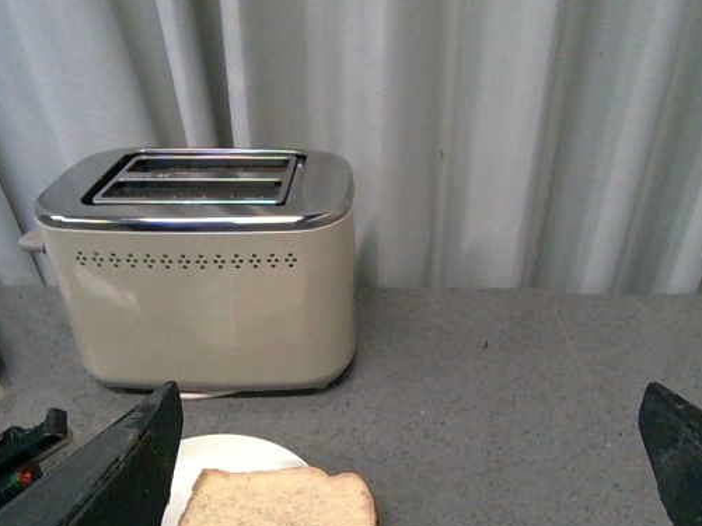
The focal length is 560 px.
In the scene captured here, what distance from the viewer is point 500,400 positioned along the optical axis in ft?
1.63

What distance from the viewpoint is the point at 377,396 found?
505 millimetres

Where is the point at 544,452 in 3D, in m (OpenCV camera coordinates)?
(0.156, 0.153, 0.444)

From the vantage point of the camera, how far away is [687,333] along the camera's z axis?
0.58 m

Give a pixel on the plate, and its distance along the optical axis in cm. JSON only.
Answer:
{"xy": [202, 457], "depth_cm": 43.3}

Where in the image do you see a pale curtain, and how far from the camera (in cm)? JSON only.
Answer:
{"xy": [493, 97], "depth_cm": 57.2}

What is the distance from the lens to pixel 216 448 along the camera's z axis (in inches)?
17.16

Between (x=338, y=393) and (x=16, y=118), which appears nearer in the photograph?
(x=338, y=393)

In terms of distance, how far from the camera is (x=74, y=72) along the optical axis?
1.769 feet

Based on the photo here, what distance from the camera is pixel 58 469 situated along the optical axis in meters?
0.07

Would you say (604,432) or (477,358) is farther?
(477,358)

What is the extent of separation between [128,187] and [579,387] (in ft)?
1.43

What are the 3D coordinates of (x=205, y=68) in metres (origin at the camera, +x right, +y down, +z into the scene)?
(-0.150, -0.201, 0.578)

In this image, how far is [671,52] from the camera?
52.6 cm

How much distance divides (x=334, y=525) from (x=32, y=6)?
0.52 meters

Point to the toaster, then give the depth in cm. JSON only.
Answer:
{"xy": [206, 286], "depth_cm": 43.3}

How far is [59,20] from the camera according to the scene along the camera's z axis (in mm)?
514

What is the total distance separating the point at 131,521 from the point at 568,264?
674 millimetres

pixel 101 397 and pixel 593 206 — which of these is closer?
pixel 101 397

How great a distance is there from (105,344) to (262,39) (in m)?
0.33
